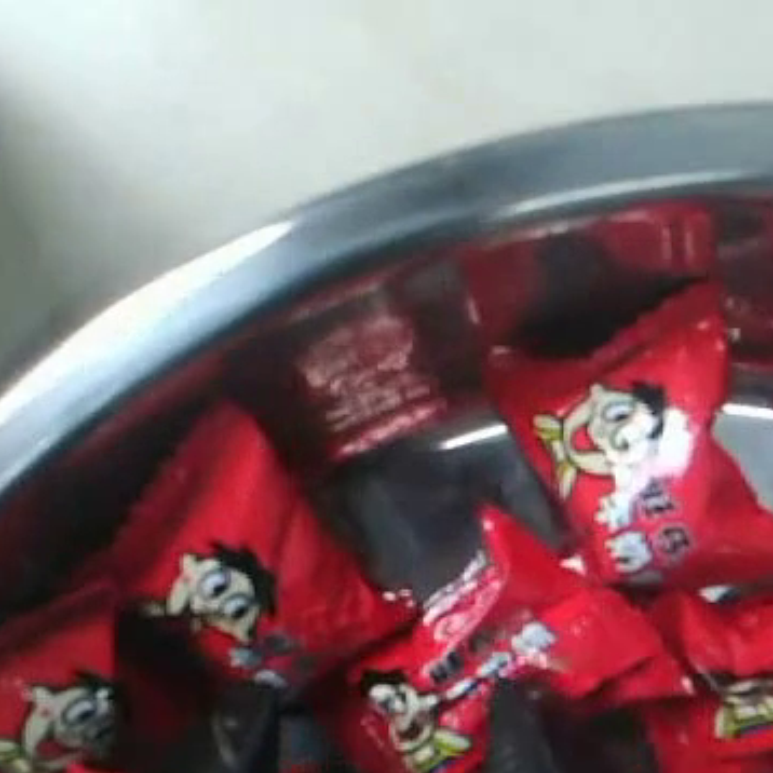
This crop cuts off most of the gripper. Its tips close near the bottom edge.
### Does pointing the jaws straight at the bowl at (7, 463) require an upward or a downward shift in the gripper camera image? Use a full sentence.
To face the bowl at (7, 463) head-on, the arm should shift in its camera frame up.

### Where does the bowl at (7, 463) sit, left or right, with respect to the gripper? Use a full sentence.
To reach the bowl at (7, 463), the hand has to go left.

